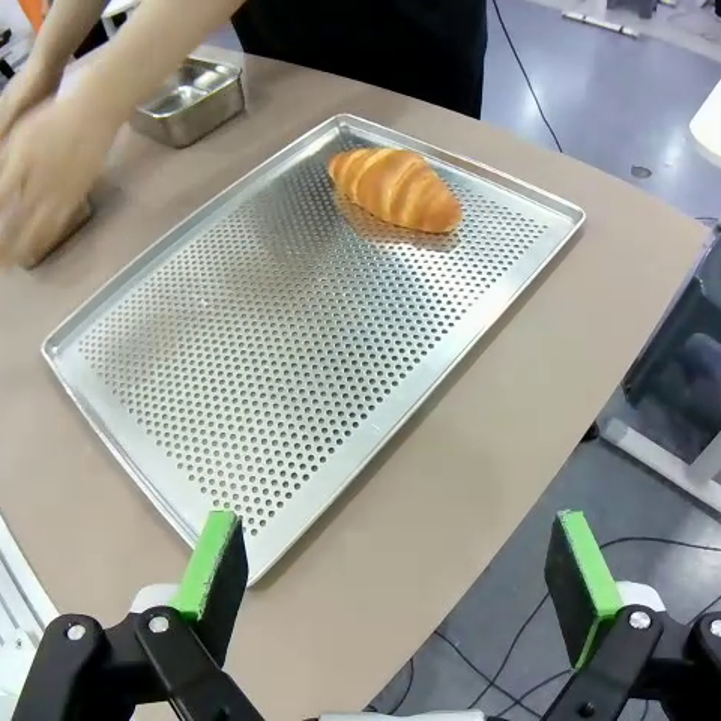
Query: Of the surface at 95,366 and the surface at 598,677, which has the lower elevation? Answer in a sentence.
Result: It's the surface at 95,366.
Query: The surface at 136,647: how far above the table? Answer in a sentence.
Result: Its height is 23.0 centimeters.
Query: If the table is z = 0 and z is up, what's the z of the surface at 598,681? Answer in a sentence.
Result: It's 23.4 centimeters up.
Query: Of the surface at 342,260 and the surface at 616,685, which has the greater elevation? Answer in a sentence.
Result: The surface at 616,685 is higher.
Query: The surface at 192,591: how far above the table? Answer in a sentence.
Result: Its height is 22.1 centimeters.
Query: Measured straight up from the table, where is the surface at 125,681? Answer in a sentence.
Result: Its height is 22.9 centimeters.
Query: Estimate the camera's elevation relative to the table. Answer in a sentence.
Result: It's 32.6 centimeters up.
